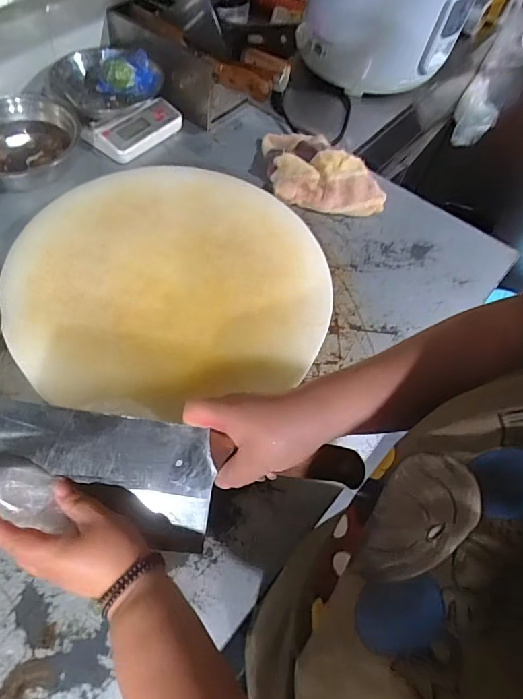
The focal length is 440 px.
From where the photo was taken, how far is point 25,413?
0.342 m

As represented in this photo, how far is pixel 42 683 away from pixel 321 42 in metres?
1.033

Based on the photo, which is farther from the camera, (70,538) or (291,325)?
(291,325)

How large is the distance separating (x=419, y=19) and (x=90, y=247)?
0.676 metres

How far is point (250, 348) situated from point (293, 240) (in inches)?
6.87

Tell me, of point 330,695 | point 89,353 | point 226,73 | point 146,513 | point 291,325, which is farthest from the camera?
point 226,73

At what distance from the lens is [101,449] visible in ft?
1.151

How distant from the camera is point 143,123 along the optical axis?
747 mm

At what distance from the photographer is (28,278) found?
51.4cm

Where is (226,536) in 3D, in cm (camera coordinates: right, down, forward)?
(-4.1, 19.8, 46.2)

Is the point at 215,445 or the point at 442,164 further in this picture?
the point at 442,164

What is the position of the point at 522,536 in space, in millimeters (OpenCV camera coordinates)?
(104, 76, 196)

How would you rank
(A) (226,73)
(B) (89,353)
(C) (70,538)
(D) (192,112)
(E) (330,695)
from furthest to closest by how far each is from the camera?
(D) (192,112) > (A) (226,73) > (B) (89,353) > (C) (70,538) > (E) (330,695)

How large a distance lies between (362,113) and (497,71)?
17.46 inches

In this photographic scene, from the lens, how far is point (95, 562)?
299 mm

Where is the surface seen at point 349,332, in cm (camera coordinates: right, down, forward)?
(11.3, -2.3, 61.6)

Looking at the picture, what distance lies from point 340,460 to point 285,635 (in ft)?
0.460

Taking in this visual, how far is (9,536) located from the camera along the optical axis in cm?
29.8

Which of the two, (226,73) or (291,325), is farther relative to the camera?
(226,73)

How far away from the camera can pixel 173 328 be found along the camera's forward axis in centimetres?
52.0

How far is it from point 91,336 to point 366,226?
0.462 meters

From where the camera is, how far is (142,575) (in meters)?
0.299

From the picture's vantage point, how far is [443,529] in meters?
0.213
